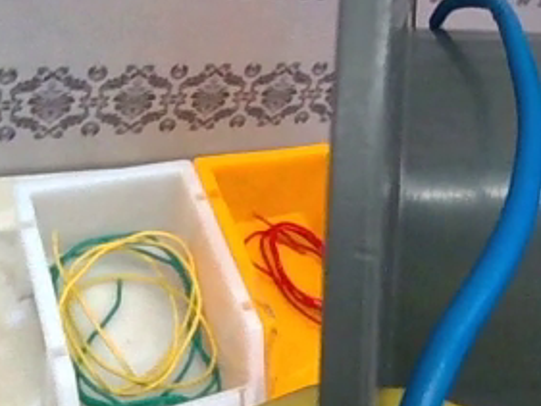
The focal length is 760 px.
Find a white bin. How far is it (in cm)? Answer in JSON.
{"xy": [83, 206], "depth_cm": 50.8}
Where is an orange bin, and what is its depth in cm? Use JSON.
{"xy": [255, 187], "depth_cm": 58.4}
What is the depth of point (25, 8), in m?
0.480
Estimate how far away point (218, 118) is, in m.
0.627
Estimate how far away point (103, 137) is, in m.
0.589
